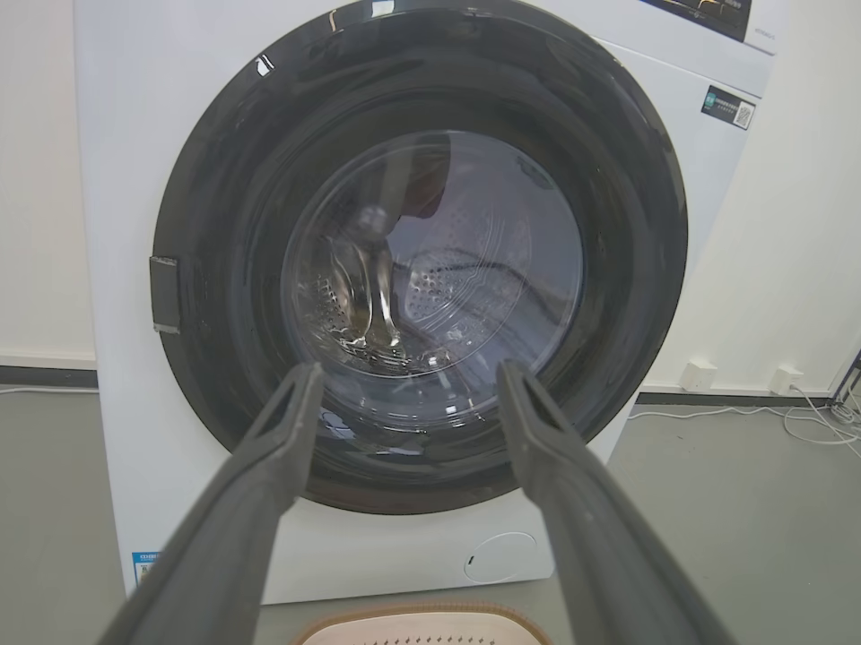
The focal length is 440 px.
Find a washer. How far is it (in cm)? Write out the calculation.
Location: (402, 180)
Edge pixels: (93, 301), (676, 301)
Size in pixels = 676 - 93 = 583 px
Physical size ≈ 54.5 cm
Distance from the camera = focal length × physical size / size in pixels = 440 × 54.5 / 583 = 41.1 cm
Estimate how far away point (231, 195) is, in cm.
34.0
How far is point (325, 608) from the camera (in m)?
0.589
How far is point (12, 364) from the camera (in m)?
0.990
